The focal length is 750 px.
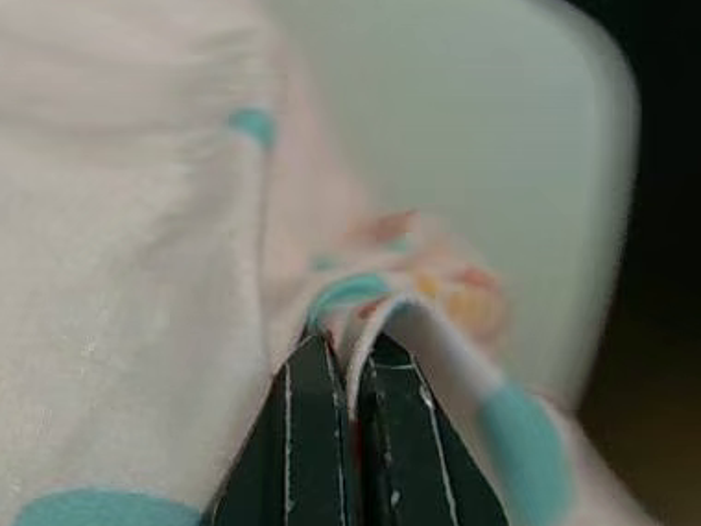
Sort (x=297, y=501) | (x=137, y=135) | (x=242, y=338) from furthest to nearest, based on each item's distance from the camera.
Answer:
(x=137, y=135)
(x=242, y=338)
(x=297, y=501)

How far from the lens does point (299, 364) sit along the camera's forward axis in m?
0.088

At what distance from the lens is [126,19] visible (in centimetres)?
16.8

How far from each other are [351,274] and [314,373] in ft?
0.102

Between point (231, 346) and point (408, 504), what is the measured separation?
0.111ft

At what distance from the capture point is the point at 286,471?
74 millimetres

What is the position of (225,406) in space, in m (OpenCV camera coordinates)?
(-0.015, 0.018, 0.092)

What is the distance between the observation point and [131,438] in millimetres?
91

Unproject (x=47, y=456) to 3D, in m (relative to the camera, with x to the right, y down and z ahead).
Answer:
(-0.037, 0.023, 0.088)

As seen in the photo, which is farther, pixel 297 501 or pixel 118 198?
pixel 118 198

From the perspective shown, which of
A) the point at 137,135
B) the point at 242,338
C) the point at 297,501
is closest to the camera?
the point at 297,501

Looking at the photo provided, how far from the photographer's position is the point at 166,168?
0.426ft

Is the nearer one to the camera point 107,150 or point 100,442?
point 100,442

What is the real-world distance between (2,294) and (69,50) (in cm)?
7.1

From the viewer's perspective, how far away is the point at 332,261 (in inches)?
4.86

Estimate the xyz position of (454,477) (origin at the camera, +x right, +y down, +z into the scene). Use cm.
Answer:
(1.1, 2.2, 7.9)

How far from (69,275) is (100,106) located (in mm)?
48

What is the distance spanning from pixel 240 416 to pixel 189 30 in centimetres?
11.3

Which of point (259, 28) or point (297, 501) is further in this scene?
point (259, 28)

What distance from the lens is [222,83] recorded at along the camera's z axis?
0.160 meters

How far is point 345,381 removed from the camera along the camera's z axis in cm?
9.0

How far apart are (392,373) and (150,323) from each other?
36 millimetres

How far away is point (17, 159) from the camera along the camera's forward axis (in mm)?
119
